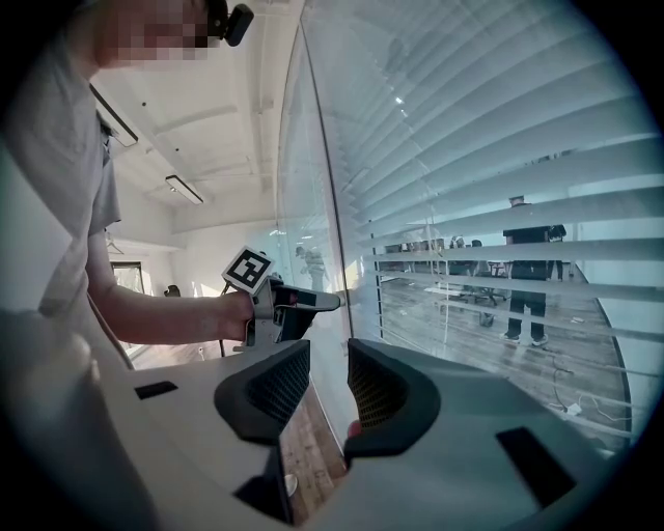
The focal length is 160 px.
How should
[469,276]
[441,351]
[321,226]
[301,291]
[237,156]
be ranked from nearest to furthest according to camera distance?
[469,276] < [441,351] < [301,291] < [321,226] < [237,156]

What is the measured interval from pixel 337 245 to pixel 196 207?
206.48 inches

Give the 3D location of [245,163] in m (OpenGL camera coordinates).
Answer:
(-1.822, 2.165, -2.782)

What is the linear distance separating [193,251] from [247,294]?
4892mm

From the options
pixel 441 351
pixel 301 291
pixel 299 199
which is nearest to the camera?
pixel 441 351

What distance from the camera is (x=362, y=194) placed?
226 millimetres

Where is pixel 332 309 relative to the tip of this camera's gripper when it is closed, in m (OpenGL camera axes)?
(0.010, -0.022, -0.148)

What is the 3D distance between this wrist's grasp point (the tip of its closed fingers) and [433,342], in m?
0.122

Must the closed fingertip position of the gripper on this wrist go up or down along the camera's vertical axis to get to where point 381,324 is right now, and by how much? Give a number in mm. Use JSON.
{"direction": "down", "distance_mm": 38}

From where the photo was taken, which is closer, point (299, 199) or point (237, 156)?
point (299, 199)

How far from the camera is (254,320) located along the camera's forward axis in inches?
8.17

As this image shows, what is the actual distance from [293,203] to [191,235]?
177.41 inches

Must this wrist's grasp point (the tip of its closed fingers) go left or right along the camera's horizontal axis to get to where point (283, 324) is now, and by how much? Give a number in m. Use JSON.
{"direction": "left", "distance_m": 0.070}

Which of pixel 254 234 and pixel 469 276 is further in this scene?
pixel 254 234

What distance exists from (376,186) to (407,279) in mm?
128

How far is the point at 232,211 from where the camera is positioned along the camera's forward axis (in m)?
3.867

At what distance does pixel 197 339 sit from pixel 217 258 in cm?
453.3

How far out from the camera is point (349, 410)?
0.386 metres

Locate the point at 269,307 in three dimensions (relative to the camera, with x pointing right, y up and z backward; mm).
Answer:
(-86, -61, -209)

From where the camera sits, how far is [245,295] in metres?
0.208

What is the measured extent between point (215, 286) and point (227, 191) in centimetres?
266.9

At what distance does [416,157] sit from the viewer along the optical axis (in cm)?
12.6

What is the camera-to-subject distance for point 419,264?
0.150m

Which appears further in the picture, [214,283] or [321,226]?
[214,283]

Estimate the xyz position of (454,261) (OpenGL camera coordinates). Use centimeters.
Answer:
(10.5, 0.2, -11.2)

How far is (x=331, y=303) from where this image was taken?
255 millimetres

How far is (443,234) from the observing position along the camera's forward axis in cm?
11.9
